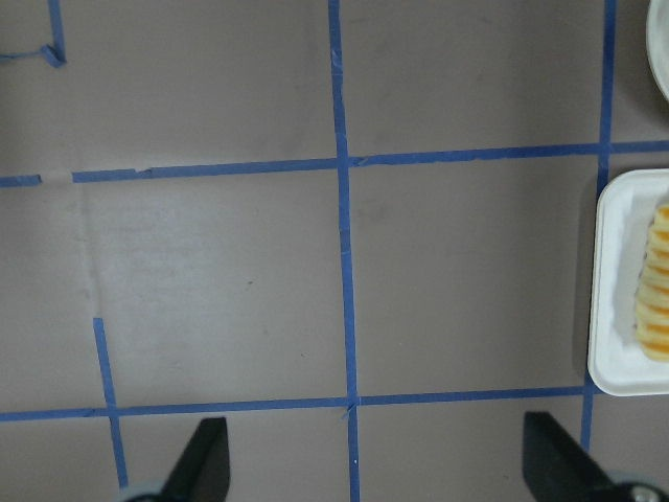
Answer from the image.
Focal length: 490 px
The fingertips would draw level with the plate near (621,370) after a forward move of 312mm.
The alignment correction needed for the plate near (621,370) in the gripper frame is 269mm to the right and 96mm down.
